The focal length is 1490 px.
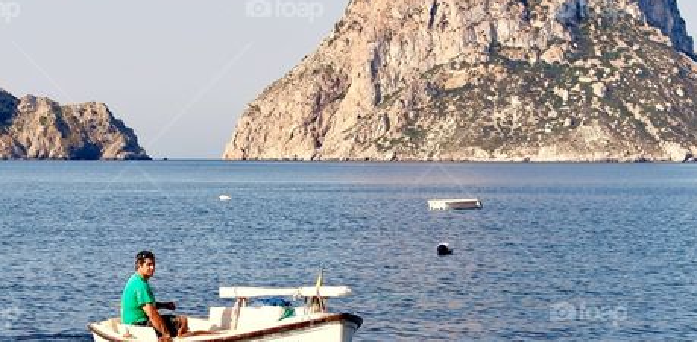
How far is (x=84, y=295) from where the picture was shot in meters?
63.0

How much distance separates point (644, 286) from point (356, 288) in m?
14.0

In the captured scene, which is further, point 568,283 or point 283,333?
point 568,283

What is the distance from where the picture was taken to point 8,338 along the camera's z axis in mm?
47475

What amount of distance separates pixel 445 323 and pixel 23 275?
2783 cm

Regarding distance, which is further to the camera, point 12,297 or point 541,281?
point 541,281

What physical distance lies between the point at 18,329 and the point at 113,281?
2000 centimetres

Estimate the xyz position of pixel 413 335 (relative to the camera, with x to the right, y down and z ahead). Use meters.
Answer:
(2.19, 5.51, 50.03)

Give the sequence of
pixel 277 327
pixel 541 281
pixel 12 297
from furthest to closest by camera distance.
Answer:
pixel 541 281
pixel 12 297
pixel 277 327

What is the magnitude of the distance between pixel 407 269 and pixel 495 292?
13099mm

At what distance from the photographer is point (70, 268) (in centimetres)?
7811

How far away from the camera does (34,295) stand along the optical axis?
6299cm

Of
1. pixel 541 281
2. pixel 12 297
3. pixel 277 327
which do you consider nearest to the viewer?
pixel 277 327

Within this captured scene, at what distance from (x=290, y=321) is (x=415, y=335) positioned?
14.6 meters

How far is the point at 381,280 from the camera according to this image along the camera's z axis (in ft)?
239

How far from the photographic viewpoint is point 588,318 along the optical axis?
56.3 meters

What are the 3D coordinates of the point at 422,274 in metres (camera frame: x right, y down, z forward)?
(3.85, 5.36, 77.33)

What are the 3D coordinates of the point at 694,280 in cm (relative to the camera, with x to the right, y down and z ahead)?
(1717, 546, 7497)

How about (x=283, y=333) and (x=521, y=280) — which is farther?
(x=521, y=280)

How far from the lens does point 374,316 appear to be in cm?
5568

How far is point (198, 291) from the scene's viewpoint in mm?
67253

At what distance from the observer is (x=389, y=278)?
7395 cm

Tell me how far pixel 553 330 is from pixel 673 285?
21.7 m
